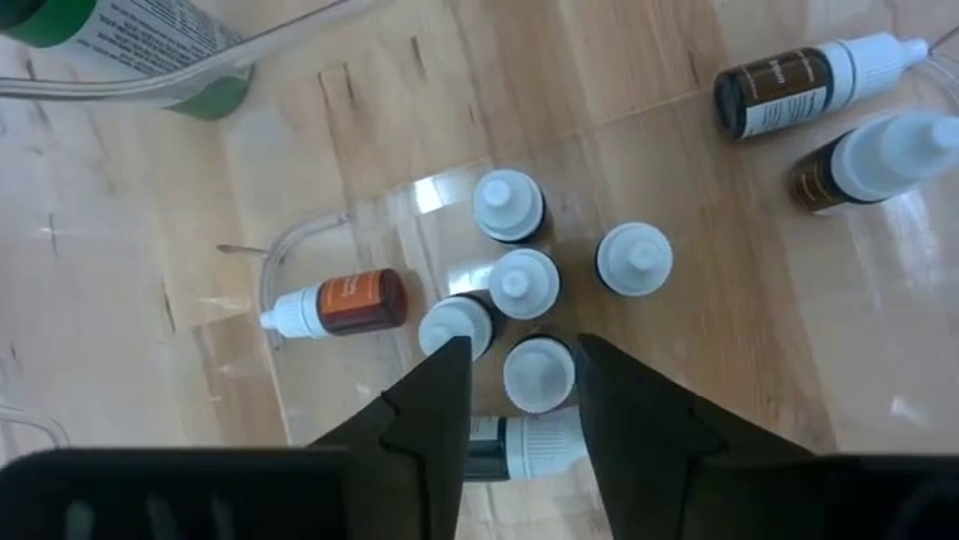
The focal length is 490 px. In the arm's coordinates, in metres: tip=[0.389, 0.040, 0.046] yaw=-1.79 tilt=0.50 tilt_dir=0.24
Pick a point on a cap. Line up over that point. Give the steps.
Cap: pixel (525, 275)
Where the gripper would land: (540, 353)
Gap right in the image ≈ -0.002 m
Gap up in the image ≈ 0.020 m
Image right, in the arm's axes = (cos(yaw), sin(yaw)) = (cos(-1.79), sin(-1.79)) = (-0.217, -0.976)
Image up, in the arm's axes = (-sin(yaw), cos(yaw)) = (0.976, -0.217)
Move = gap right × image right + gap up × image up = -0.002 × (-0.217, -0.976) + 0.020 × (0.976, -0.217) = (0.020, -0.002) m
Target = tip + move = (0.389, 0.040) + (0.020, -0.002) = (0.409, 0.038) m
Length of the move = √(0.020² + (-0.002)²) = 0.02010 m
Already lined up (within 0.02 m)? 0.02010 ≥ 0.02, so no
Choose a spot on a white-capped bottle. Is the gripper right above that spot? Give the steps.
White-capped bottle: pixel (893, 155)
Where the gripper would land: (540, 353)
Gap right in the image ≈ 0.080 m
Gap up in the image ≈ 0.045 m
Image right, in the arm's axes = (cos(yaw), sin(yaw)) = (cos(-1.79), sin(-1.79)) = (-0.217, -0.976)
Image up, in the arm's axes = (-sin(yaw), cos(yaw)) = (0.976, -0.217)
Move = gap right × image right + gap up × image up = 0.080 × (-0.217, -0.976) + 0.045 × (0.976, -0.217) = (0.027, -0.088) m
Target = tip + move = (0.389, 0.040) + (0.027, -0.088) = (0.416, -0.048) m
Length of the move = √(0.027² + (-0.088)²) = 0.092 m
Lined up (within 0.02 m)? 0.092 ≥ 0.02, so no
